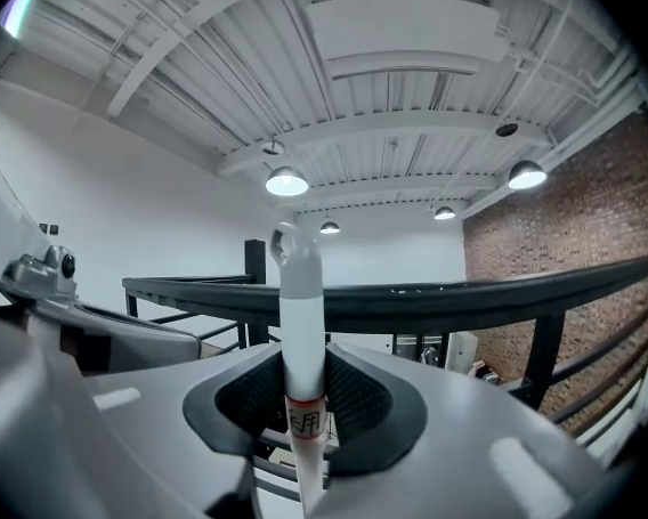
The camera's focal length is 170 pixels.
Query: Tell me the distance from the camera to pixel (290, 156).
Result: 2.74 m
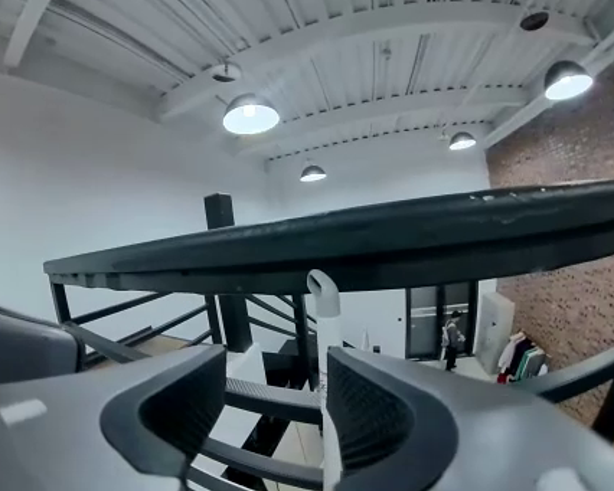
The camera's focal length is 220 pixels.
Query: Tell me the distance from the camera to pixel (198, 133).
Result: 2.89 m
